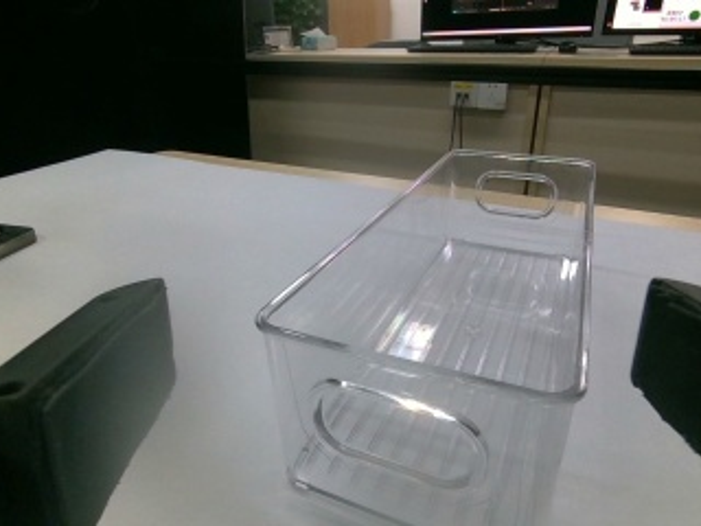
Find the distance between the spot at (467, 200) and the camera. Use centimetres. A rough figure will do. Approximately 36 cm
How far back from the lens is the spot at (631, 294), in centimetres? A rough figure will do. Approximately 30 cm
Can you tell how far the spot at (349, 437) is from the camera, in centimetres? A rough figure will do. Approximately 20 cm
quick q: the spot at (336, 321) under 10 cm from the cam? No
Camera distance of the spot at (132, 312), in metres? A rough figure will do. Approximately 0.08 m
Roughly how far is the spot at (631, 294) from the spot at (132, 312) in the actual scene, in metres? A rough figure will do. Approximately 0.31 m
